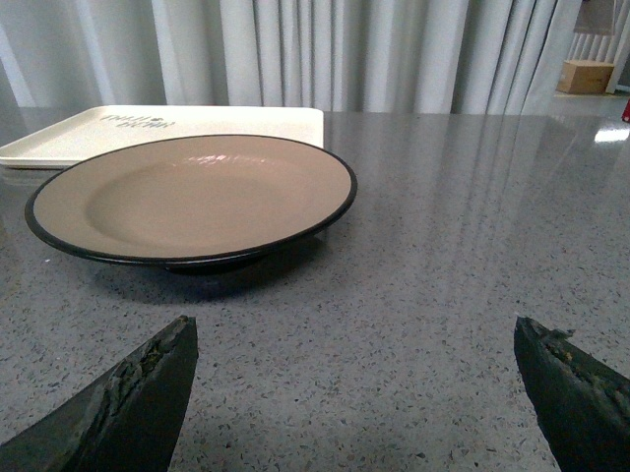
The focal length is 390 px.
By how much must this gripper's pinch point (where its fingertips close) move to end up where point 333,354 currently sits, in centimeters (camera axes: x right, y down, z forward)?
(0.1, 3.7, 10.5)

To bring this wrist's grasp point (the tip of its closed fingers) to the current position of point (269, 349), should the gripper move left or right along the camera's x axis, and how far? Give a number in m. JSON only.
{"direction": "left", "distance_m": 0.033}

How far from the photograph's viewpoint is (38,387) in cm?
18.4

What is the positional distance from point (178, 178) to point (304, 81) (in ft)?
1.336

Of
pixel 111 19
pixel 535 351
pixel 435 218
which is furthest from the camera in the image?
pixel 111 19

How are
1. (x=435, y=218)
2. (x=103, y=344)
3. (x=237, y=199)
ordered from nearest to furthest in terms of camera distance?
(x=103, y=344) → (x=237, y=199) → (x=435, y=218)

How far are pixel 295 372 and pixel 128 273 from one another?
142 millimetres

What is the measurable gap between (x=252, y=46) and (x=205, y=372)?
60.3 centimetres

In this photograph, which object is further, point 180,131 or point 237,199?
point 180,131

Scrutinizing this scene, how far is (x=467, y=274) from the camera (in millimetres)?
272

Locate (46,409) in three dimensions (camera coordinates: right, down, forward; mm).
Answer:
(-121, 76, 175)

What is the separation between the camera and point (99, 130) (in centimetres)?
57.1

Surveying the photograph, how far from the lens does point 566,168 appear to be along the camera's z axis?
18.37 inches

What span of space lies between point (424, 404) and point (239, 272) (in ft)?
0.476

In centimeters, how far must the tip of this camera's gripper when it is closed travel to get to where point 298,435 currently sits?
9.1

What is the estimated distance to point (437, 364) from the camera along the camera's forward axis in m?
0.201

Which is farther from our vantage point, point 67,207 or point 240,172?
point 240,172

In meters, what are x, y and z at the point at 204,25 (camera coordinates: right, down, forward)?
(-0.189, -0.366, 0.658)

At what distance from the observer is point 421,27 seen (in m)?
0.652

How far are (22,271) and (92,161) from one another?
0.102m

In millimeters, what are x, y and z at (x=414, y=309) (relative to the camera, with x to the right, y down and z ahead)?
(60, 42, 239)

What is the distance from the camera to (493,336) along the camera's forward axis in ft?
0.720

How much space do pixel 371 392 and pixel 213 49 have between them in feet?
2.218

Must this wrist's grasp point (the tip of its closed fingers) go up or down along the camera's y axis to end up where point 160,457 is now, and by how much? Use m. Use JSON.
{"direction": "down", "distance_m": 0.025}

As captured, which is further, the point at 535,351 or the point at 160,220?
the point at 160,220

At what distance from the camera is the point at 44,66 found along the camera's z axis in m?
0.693

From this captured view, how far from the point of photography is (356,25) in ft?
2.099
